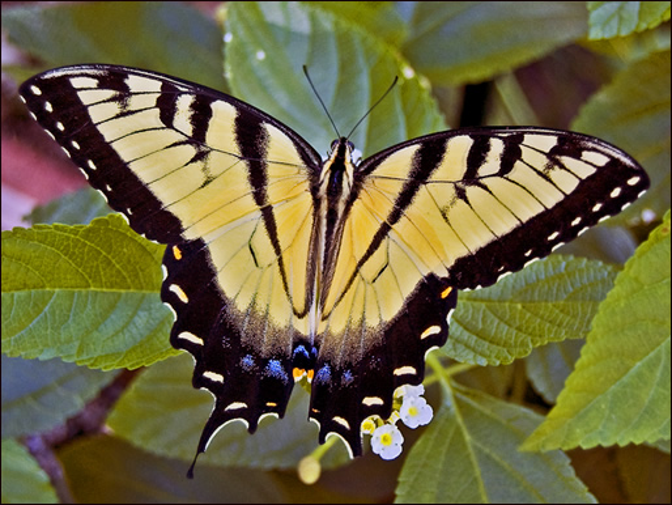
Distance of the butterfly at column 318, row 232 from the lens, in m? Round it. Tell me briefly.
The camera is separated from the butterfly at column 318, row 232 by 0.18 m.
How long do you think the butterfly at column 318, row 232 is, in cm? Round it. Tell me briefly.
At its longest, the butterfly at column 318, row 232 measures roughly 9 cm.
